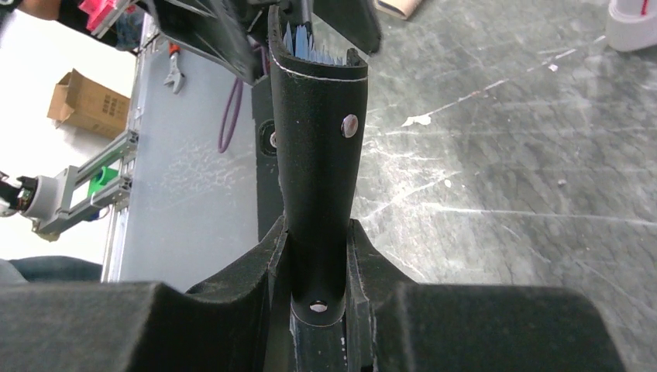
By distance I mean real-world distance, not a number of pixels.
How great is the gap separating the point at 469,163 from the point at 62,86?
292.0cm

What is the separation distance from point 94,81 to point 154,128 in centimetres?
219.4

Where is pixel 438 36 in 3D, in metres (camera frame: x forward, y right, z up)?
(0.392, 0.121, 0.174)

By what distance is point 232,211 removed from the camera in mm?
505

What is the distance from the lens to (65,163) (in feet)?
7.543

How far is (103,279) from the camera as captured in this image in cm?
68.1

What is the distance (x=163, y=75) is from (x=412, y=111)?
26.44 inches

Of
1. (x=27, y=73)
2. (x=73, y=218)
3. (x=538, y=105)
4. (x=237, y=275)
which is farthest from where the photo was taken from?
(x=27, y=73)

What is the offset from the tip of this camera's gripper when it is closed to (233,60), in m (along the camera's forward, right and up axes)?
(0.023, -0.046, 0.083)

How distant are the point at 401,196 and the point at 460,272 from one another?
0.097 metres

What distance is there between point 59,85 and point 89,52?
48.8cm

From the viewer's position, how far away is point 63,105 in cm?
227.8

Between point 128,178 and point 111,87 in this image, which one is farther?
point 111,87

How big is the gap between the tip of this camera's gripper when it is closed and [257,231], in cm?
33.1

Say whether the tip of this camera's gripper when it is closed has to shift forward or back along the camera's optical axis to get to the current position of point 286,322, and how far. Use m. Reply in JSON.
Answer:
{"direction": "back", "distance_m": 0.058}

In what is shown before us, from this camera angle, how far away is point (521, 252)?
281 mm

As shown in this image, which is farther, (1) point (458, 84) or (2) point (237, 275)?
(1) point (458, 84)

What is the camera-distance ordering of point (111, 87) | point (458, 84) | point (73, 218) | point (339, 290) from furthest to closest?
point (111, 87)
point (73, 218)
point (458, 84)
point (339, 290)

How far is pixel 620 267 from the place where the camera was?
0.797 feet

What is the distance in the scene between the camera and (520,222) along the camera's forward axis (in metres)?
0.288

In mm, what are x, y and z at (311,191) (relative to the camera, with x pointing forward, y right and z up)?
(102, -7, -2)

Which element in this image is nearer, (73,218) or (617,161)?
(617,161)

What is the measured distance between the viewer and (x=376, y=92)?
1.376 feet

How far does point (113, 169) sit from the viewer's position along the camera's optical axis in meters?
0.813

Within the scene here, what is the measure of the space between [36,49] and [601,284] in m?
3.312

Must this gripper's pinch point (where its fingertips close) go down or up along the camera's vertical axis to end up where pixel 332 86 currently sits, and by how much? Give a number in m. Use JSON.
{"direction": "up", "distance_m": 0.044}

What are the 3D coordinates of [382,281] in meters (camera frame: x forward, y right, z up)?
(0.079, 0.011, -0.023)
